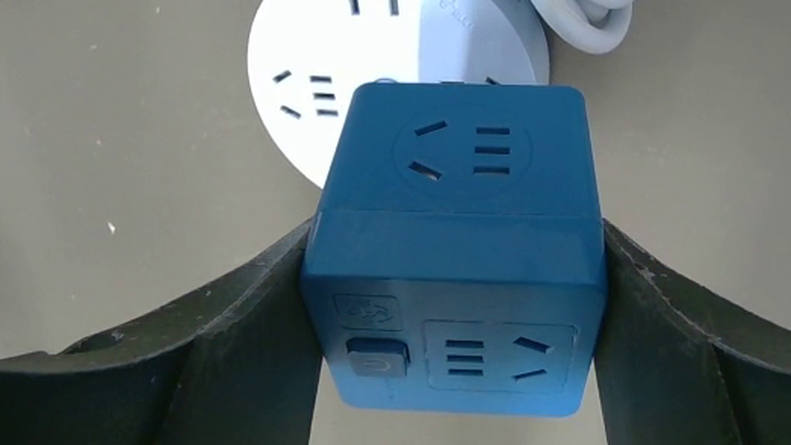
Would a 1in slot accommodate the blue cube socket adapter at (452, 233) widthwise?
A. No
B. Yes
A
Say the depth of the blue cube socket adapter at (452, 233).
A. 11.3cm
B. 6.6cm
A
